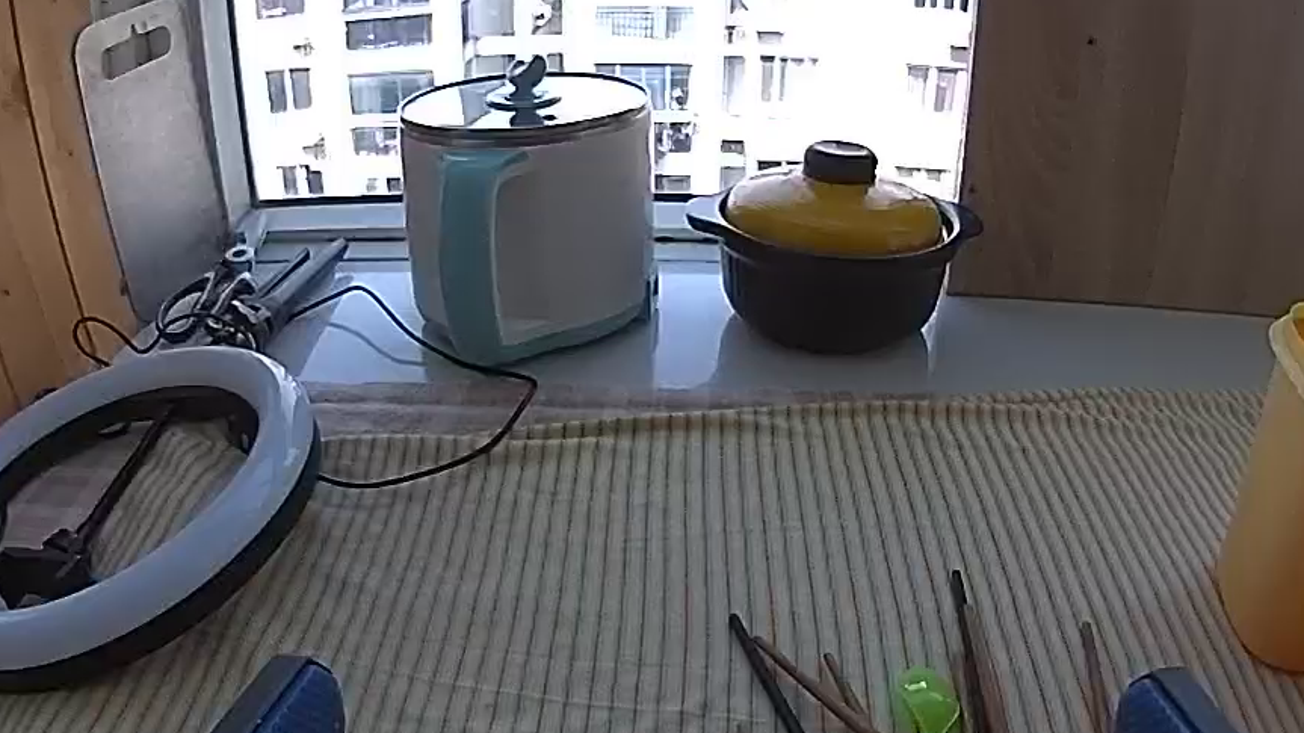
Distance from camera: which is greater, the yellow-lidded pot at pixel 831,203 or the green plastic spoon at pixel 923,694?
yellow-lidded pot

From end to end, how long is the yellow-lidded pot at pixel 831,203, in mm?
138

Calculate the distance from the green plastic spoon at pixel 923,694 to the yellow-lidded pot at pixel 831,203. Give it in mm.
333

